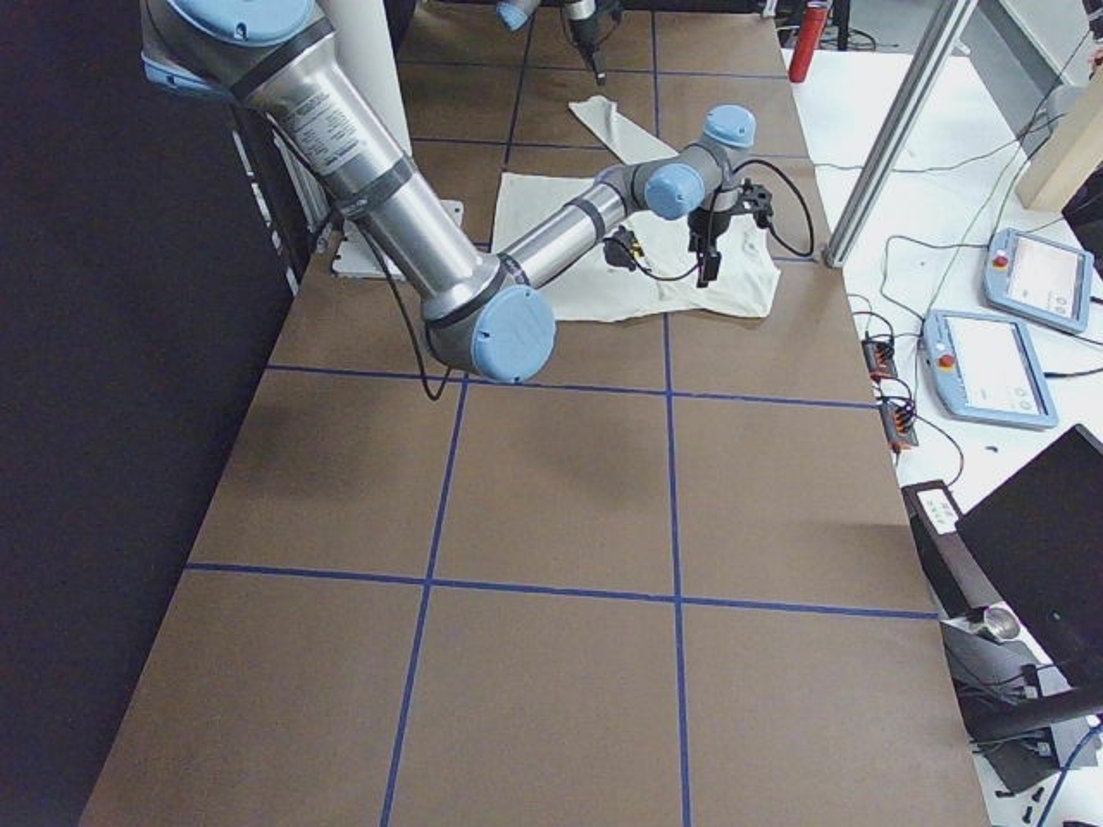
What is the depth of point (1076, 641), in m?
0.879
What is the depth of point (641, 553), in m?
1.048
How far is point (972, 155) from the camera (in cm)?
186.0
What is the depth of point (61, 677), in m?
0.845
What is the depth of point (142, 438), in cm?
97.2
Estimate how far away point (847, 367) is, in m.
1.266
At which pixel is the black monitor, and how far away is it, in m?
(1038, 540), 0.870 m
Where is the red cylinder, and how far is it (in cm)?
(812, 28), 196.0 cm
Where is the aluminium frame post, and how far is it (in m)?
(926, 55), 1.059 m
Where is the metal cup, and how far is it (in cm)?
(1000, 622), 106.2 cm
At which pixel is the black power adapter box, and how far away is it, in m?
(957, 583), 1.067 m
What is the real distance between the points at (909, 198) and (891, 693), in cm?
137.2
